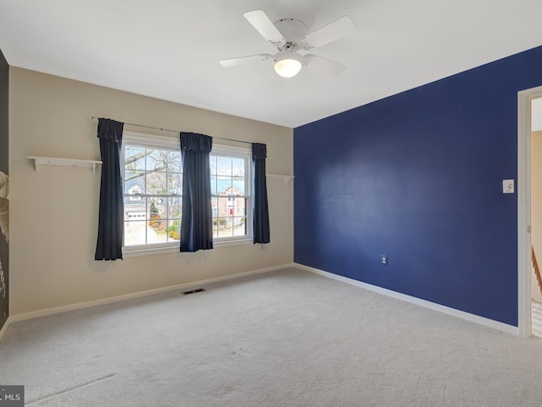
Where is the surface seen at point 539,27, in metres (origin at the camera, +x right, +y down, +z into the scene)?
(2.04, -1.34, 2.11)

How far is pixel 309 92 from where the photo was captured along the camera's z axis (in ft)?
11.0

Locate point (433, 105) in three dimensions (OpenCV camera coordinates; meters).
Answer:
(1.82, -1.10, 3.06)

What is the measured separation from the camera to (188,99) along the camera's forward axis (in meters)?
3.52

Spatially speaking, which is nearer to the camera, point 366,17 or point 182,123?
point 366,17

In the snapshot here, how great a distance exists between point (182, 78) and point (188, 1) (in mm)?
1206

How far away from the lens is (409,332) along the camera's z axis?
8.24ft

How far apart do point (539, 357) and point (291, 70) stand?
2902mm

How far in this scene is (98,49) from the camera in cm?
235

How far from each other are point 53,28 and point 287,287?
11.9 ft

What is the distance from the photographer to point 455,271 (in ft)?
9.55

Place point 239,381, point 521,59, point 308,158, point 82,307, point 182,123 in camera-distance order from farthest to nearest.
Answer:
point 308,158, point 182,123, point 82,307, point 521,59, point 239,381

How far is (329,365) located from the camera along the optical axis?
1.98 m

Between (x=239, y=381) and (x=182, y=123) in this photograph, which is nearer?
(x=239, y=381)

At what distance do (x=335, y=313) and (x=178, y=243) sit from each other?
2.21 metres

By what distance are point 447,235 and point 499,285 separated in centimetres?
61

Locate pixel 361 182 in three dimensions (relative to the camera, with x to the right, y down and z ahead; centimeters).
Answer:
(128, -30, 384)

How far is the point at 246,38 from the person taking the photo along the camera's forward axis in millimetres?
2206

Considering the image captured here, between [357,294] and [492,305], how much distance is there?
4.40 feet

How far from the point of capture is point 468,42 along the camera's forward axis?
2301 millimetres

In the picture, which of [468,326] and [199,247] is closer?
[468,326]

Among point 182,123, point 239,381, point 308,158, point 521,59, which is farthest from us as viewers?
point 308,158

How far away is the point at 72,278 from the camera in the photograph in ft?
9.54
